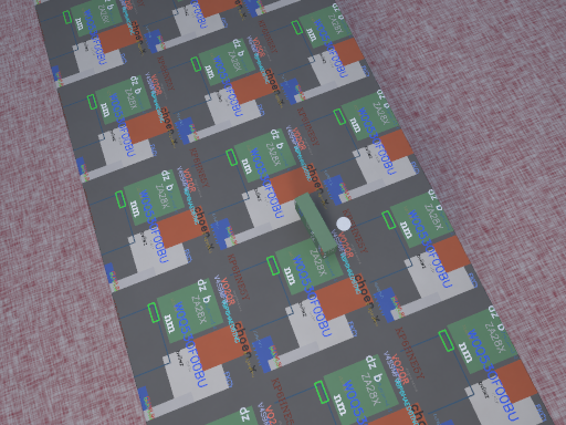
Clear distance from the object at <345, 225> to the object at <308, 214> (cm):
2.4
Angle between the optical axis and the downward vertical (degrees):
16
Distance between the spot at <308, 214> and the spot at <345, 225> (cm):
8.6
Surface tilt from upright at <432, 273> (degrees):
90
